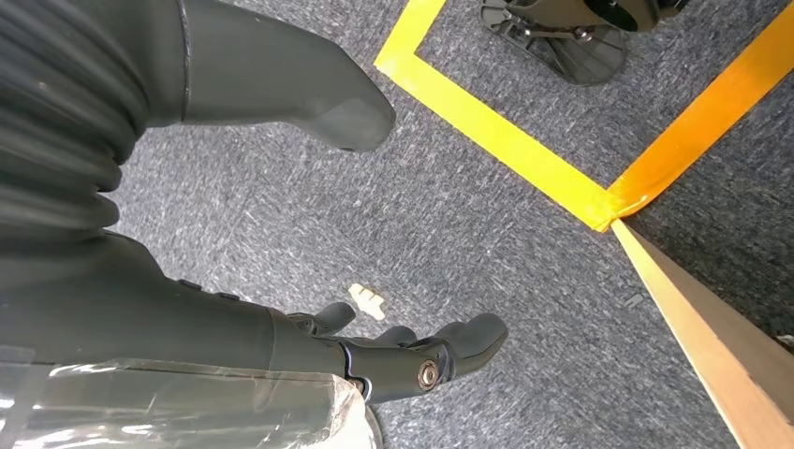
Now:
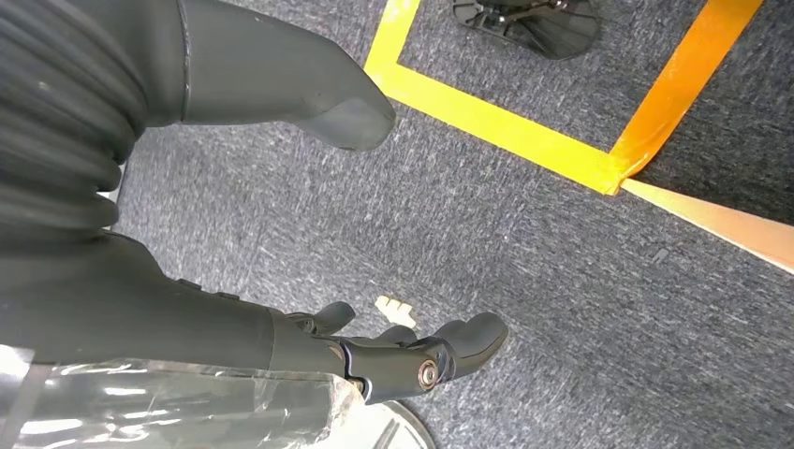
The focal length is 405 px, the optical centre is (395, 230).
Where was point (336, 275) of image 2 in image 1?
[316, 254]
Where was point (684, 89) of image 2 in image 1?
[695, 141]
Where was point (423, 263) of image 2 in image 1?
[403, 260]
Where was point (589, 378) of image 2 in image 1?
[541, 402]
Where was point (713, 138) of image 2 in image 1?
[711, 196]
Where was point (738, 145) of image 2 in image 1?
[734, 208]
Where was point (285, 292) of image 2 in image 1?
[262, 260]
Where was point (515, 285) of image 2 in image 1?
[488, 300]
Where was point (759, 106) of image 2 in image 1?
[764, 174]
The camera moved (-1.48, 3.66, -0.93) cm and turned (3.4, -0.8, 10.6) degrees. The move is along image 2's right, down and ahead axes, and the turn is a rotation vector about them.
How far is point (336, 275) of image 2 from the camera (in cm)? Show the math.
Match in image 1: (316, 254)
Lens distortion: small
Corrected for the turn = (316, 254) rotated by (-3.4, 0.8, -10.6) degrees = (329, 292)
Parallax in y = 292 - 275 = 17 px
Pixels from centre = 292 - 230 = 62 px
Depth = (focal length * move down - pixels from centre * move ahead) / parallax = (405 * 3.66 - 62 * (-0.93)) / 17 = (1482.3 - (-57.66)) / 17 = 1539.96 / 17 = 90.6 cm
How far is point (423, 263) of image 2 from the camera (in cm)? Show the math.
Match in image 1: (403, 260)
Lens distortion: small
Corrected for the turn = (403, 260) rotated by (-3.4, 0.8, -10.6) degrees = (416, 282)
Parallax in y = 282 - 263 = 19 px
Pixels from centre = 282 - 230 = 52 px
Depth = (focal length * move down - pixels from centre * move ahead) / parallax = (405 * 3.66 - 52 * (-0.93)) / 19 = (1482.3 - (-48.36)) / 19 = 1530.66 / 19 = 80.6 cm
